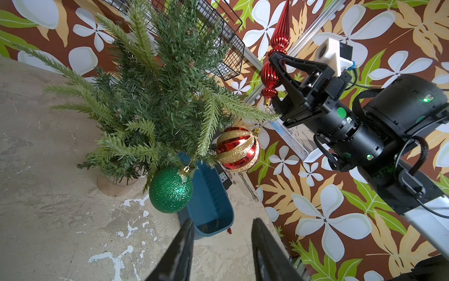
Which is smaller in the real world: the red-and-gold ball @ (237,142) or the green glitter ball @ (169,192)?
The green glitter ball
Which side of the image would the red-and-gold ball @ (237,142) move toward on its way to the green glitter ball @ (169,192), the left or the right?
Left
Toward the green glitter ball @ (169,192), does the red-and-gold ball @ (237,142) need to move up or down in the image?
Down
